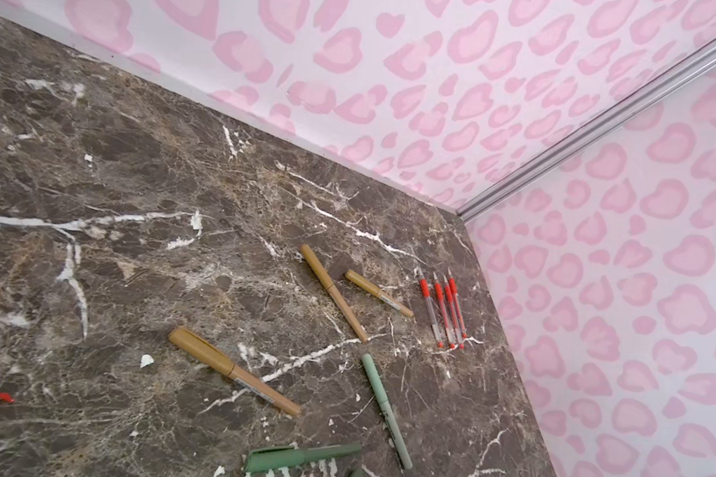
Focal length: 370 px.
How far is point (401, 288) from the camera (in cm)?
59.9
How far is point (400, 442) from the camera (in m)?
0.453
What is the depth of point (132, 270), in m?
0.313
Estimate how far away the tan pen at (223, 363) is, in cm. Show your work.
True size: about 13.7 cm
Endpoints: (173, 331), (299, 413)
Size in pixels = sqrt((299 - 173)^2 + (413 - 331)^2) = 150 px
Distance from the camera = focal length * true size / size in pixels = 370 * 13.7 / 150 = 33.8 cm
